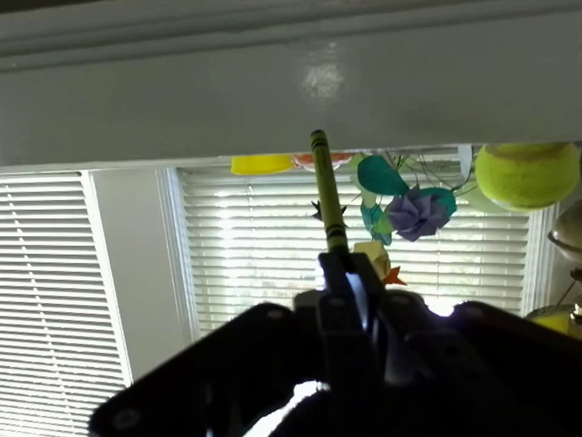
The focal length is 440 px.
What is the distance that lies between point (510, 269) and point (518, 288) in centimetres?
3.8

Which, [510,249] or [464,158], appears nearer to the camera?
[464,158]

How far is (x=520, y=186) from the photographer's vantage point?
0.310 metres

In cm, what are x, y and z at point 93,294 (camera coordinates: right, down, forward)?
(-39.6, 15.1, 86.6)

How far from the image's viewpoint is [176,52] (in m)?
0.265

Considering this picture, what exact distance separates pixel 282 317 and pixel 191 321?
778mm

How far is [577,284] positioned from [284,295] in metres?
0.464

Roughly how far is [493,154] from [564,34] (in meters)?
0.103

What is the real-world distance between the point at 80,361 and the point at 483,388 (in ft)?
3.294

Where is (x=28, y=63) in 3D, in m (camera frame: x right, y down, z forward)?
(-0.171, -0.101, 0.281)

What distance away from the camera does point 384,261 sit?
0.435 m

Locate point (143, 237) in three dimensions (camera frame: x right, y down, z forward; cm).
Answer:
(-27.2, 3.5, 80.2)

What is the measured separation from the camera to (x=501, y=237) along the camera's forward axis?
0.721 m

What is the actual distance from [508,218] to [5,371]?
106.8 cm

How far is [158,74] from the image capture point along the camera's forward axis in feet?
0.879

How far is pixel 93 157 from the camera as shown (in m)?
0.291

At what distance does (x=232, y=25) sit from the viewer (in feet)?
0.879

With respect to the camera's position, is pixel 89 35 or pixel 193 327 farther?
pixel 193 327

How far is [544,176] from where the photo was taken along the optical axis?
303 mm

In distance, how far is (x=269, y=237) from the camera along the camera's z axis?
79.9 cm

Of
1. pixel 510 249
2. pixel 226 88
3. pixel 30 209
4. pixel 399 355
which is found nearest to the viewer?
pixel 399 355

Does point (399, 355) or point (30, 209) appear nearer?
point (399, 355)

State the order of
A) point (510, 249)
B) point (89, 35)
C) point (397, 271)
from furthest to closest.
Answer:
point (510, 249) → point (397, 271) → point (89, 35)
